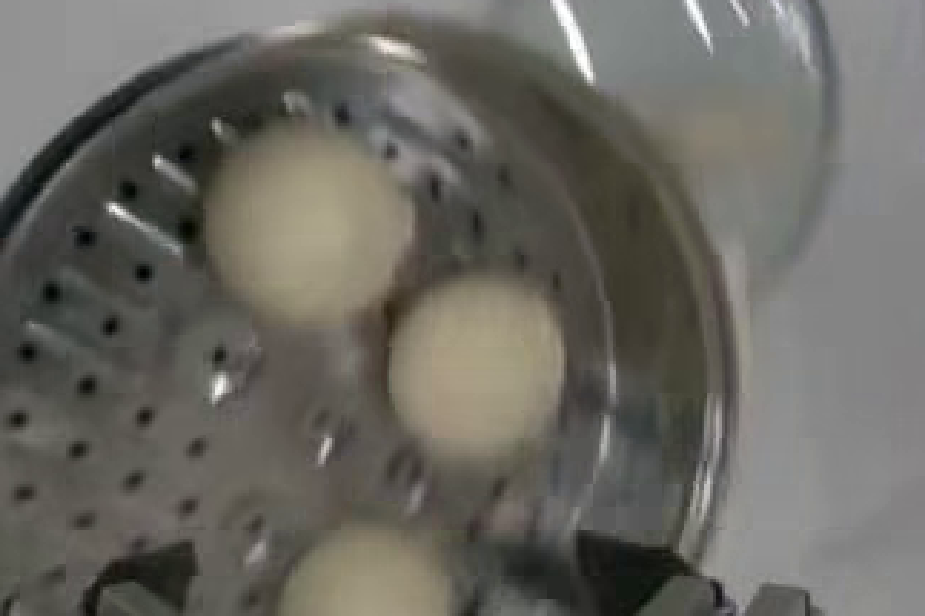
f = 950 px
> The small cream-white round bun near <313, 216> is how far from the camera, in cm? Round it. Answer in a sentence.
From the viewpoint of this photo, the small cream-white round bun near <313, 216> is 32 cm away.
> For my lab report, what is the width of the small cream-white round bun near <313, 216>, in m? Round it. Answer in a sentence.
The small cream-white round bun near <313, 216> is approximately 0.07 m in width.
